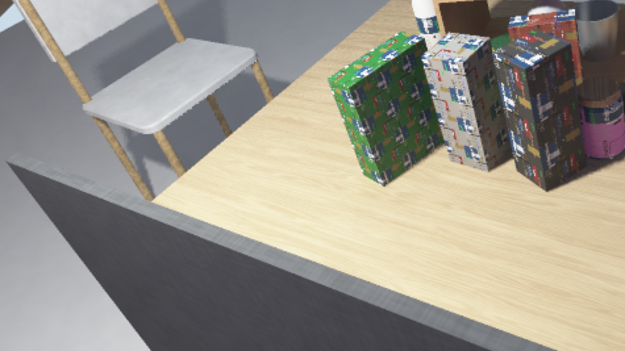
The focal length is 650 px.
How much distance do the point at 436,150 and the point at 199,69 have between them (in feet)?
3.972

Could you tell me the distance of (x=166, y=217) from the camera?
0.796 meters

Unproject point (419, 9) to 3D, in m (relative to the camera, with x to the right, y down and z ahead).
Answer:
(0.201, -0.315, 1.202)

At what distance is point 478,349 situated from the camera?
51.2 cm

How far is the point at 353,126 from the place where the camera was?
1.001 metres

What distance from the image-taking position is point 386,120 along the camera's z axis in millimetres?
994

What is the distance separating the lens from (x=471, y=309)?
0.798 metres

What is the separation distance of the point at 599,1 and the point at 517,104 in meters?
0.395

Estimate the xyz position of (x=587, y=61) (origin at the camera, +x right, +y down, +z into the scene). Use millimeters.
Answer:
(494, -205, 1103)

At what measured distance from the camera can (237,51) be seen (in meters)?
2.115

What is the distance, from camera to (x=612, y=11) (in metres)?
1.071

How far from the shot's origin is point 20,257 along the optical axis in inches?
97.50

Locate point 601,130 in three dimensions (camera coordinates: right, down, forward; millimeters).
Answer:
(409, -61, 872)

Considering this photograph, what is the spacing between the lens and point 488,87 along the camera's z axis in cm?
92.5
